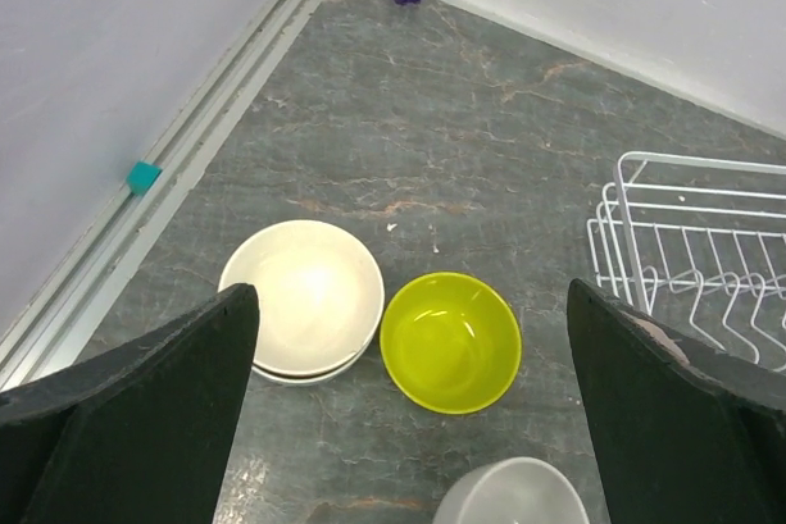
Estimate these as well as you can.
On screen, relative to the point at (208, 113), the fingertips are lower.
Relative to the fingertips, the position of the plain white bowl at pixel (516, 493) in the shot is lower.
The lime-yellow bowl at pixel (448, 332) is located 0.340 m from the end effector's fingertips.
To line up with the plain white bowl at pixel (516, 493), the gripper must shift right.
